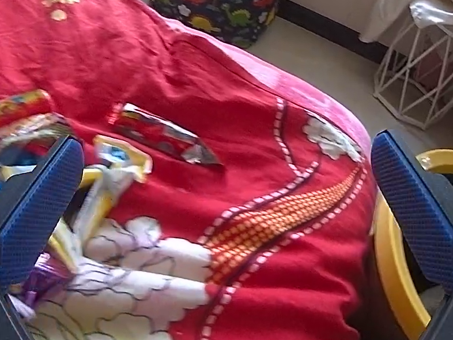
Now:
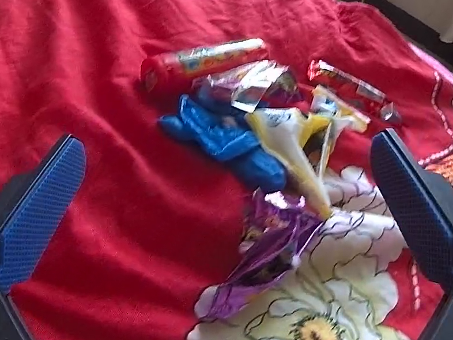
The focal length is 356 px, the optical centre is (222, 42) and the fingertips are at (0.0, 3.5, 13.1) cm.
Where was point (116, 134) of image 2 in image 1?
out of view
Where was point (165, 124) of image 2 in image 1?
out of view
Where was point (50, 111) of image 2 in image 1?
out of view
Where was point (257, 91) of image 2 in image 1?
[16, 147]
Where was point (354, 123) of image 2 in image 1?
[135, 173]
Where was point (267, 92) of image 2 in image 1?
[27, 147]
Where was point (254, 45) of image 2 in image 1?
[35, 97]
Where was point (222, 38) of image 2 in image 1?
[28, 88]
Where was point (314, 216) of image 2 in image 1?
[58, 271]
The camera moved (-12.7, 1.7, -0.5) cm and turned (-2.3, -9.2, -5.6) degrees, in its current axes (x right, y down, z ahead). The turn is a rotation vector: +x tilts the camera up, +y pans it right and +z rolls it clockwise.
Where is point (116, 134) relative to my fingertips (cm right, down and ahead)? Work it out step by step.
Same point in image 1: out of view, so can't triangulate
Depth: about 18.8 cm
Right of the camera: about -5.9 cm
Down from the camera: about 5.2 cm
Offset = (right, down, depth) - fingertips = (-5.9, 5.2, 18.8) - (0.0, 3.5, 13.1) = (-5.9, 1.7, 5.7) cm
If I closed now, would that point be between the fingertips? no
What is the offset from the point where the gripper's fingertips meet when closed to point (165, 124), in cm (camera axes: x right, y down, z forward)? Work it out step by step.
Same point in image 1: out of view, so can't triangulate
Depth: about 19.5 cm
Right of the camera = (x - centre x) * depth / focal length = (165 - 222) * 19.5 / 356 = -3.1 cm
Down from the camera = (y - centre y) * depth / focal length = (124 - 42) * 19.5 / 356 = 4.5 cm
Offset = (right, down, depth) - fingertips = (-3.1, 4.5, 19.5) - (0.0, 3.5, 13.1) = (-3.1, 1.0, 6.4) cm
If I closed now, would that point be between the fingertips? no
